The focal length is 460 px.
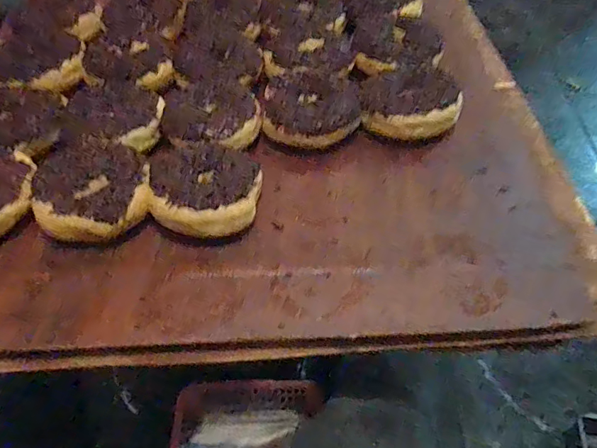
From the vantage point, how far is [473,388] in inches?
27.92

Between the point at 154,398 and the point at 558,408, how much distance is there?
579 millimetres

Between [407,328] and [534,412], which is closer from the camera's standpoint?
[407,328]

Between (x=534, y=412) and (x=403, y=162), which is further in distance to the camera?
(x=534, y=412)

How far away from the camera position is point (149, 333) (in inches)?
12.81

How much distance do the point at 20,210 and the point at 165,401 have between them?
1.150 ft

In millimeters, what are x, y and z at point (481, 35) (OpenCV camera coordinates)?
(221, -228, 561)

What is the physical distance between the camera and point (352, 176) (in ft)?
1.35

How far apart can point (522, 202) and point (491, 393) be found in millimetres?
430

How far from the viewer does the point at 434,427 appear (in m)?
0.68

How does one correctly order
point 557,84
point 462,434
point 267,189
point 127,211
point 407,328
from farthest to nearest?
point 557,84 → point 462,434 → point 267,189 → point 127,211 → point 407,328

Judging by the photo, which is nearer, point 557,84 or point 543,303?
point 543,303

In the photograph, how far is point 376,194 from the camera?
0.40m

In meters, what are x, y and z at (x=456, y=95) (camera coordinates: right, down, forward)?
(0.146, -0.118, 0.427)

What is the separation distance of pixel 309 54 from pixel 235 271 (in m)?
0.25

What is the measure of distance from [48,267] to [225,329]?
14.8 centimetres

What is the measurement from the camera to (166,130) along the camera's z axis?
42.4cm

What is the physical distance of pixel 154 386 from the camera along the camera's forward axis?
2.015 feet

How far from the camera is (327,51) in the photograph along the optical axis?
482 millimetres

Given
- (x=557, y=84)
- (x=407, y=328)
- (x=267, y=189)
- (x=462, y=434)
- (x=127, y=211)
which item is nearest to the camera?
(x=407, y=328)

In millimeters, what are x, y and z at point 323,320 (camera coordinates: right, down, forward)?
(18, 68, 326)

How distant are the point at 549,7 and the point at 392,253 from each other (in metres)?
1.49

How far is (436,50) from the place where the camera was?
0.49 m
